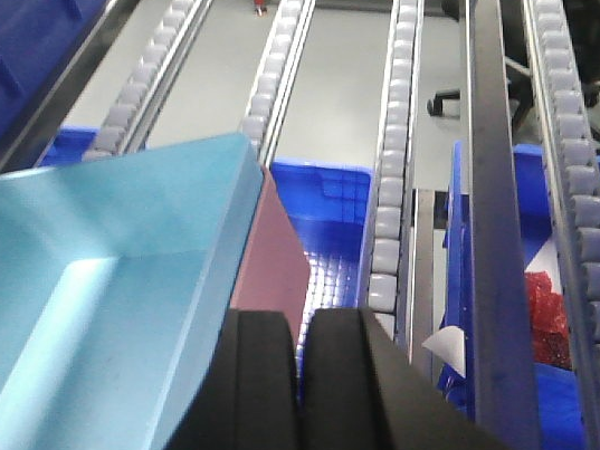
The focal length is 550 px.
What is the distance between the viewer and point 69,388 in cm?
40.9

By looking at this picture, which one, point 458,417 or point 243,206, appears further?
point 243,206

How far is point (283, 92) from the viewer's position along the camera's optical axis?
2.067 ft

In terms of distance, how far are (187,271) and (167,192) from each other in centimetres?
7.0

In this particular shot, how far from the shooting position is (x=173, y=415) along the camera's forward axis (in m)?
0.270

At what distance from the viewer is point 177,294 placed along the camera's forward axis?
0.428 m

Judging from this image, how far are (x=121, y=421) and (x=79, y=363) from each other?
0.222 ft

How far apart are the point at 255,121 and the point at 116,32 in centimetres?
27.4

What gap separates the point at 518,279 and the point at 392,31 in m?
0.391

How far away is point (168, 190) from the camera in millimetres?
401

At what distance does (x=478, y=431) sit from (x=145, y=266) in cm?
40.9

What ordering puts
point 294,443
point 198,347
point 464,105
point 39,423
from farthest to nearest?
point 464,105 → point 39,423 → point 198,347 → point 294,443

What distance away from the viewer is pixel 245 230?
1.133ft

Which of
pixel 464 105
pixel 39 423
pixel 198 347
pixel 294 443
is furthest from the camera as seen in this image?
pixel 464 105

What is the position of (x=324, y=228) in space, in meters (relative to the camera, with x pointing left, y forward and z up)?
(-0.052, 1.179, -0.007)

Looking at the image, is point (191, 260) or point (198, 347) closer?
point (198, 347)

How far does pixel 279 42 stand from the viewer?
2.242ft

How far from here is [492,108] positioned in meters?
0.546

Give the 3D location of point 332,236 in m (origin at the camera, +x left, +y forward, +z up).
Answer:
(-0.068, 1.169, -0.024)

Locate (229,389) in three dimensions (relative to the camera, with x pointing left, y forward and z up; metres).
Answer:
(0.012, 0.093, -0.027)

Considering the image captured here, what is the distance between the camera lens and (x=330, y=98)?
2.117m

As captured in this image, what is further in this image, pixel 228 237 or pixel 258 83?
pixel 258 83

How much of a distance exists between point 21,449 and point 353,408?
37.9cm
